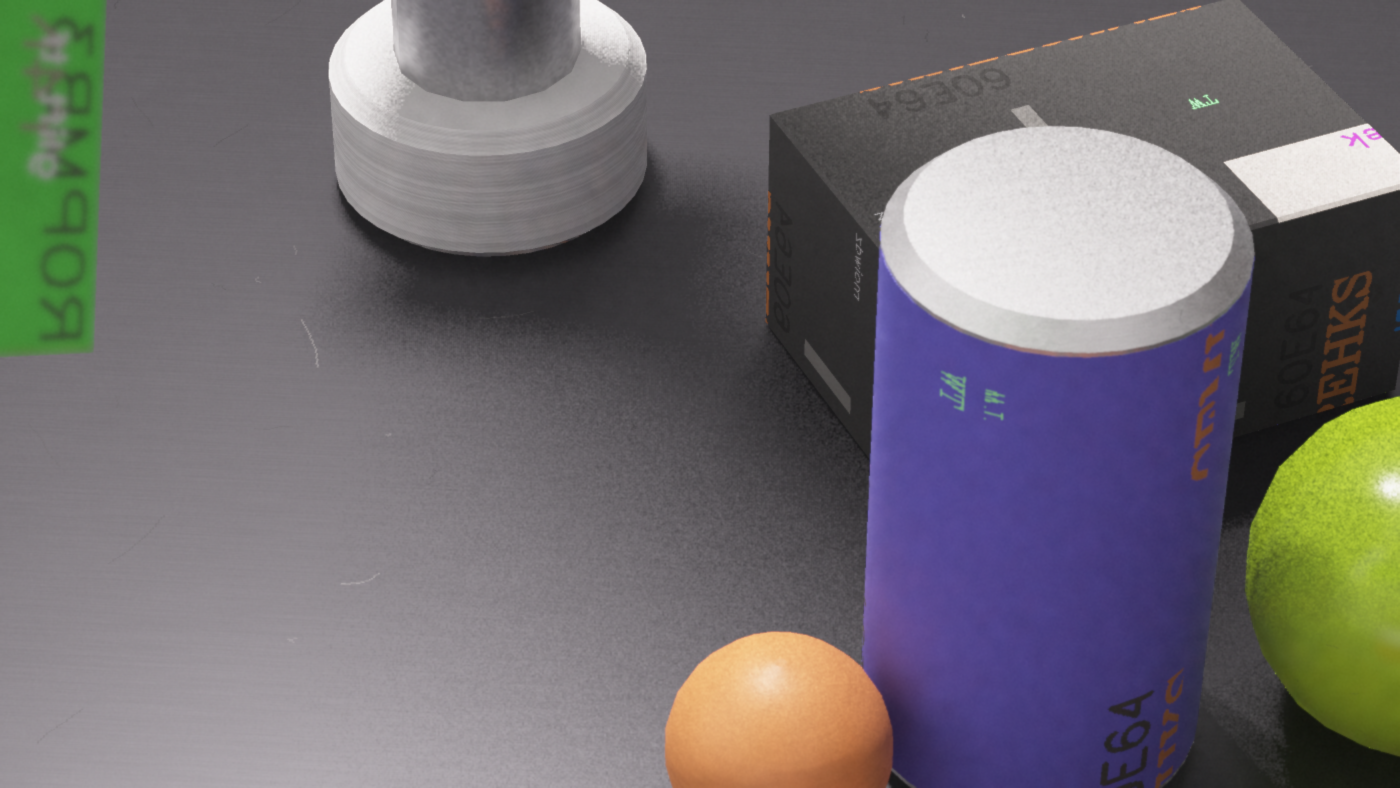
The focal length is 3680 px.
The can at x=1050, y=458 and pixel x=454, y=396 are 7.9 inches apart.
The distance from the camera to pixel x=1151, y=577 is 26.1 inches.
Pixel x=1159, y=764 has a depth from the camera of 27.6 inches.
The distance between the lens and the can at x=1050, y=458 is 25.2 inches.
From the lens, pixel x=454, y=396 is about 31.7 inches away.
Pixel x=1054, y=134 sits 26.4 inches from the camera.
